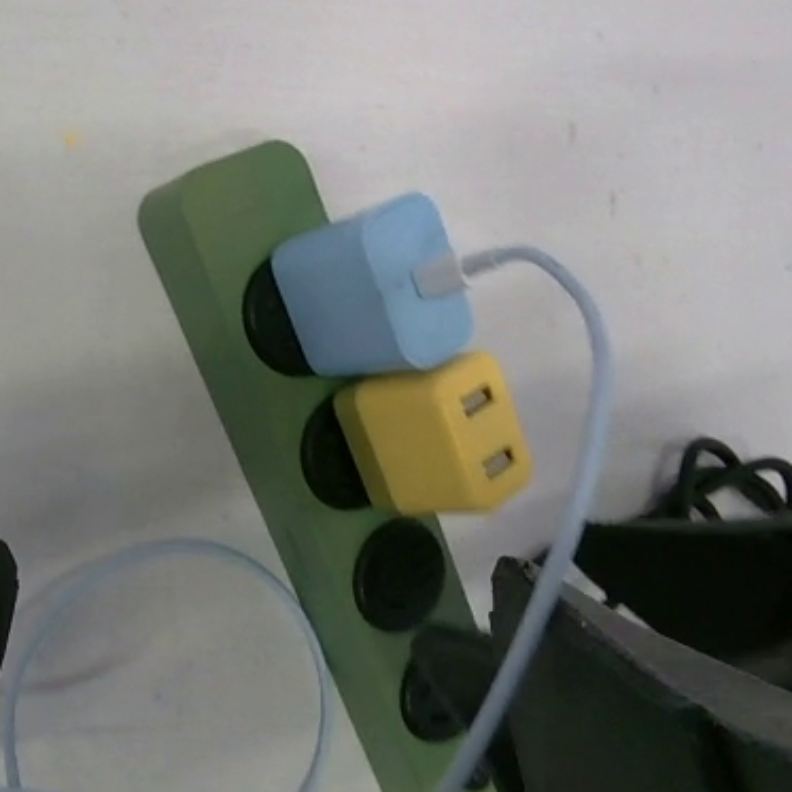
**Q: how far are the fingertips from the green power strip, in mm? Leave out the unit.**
113

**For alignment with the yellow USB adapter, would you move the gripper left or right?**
right

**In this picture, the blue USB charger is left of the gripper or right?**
right

